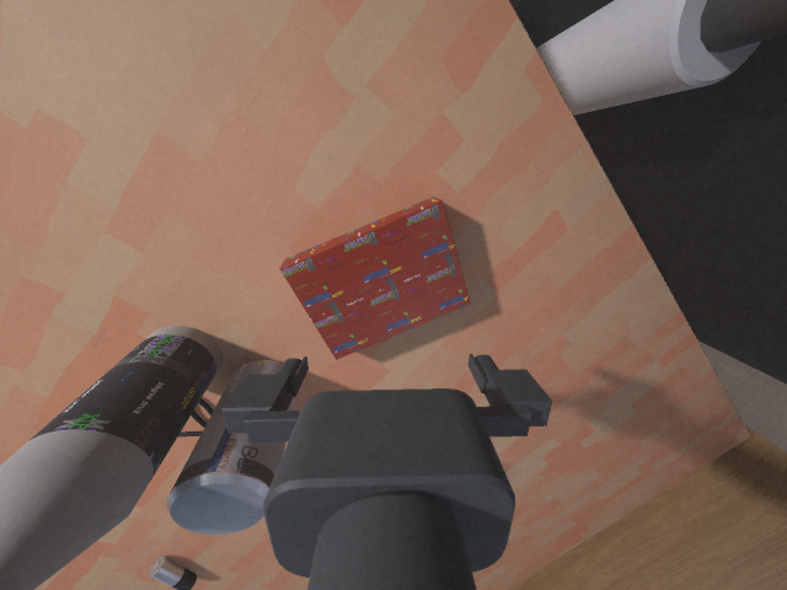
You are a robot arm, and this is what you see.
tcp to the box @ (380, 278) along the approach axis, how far 7.8 centimetres
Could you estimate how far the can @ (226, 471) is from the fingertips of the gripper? 12.8 centimetres
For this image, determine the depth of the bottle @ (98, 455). 14.7 centimetres
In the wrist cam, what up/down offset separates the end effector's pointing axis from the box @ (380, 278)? up by 3.2 centimetres
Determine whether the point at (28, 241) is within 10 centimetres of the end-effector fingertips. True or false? false
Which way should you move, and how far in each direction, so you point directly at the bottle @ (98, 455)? left by 15.7 centimetres; down by 3.5 centimetres
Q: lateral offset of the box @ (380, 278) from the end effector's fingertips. left by 0.6 centimetres
